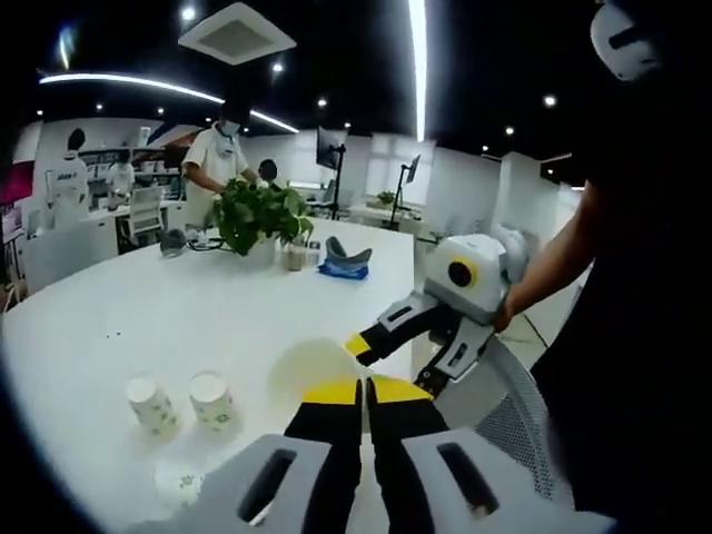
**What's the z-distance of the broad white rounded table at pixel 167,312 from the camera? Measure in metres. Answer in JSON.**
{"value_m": 0.433}

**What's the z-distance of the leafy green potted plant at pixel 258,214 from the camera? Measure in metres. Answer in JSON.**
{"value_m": 0.705}

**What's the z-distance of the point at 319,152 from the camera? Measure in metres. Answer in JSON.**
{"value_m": 1.951}

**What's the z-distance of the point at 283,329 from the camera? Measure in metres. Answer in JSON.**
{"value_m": 0.493}

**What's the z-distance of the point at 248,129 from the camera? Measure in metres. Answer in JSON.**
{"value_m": 5.495}

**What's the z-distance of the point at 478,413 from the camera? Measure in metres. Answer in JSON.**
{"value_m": 0.245}

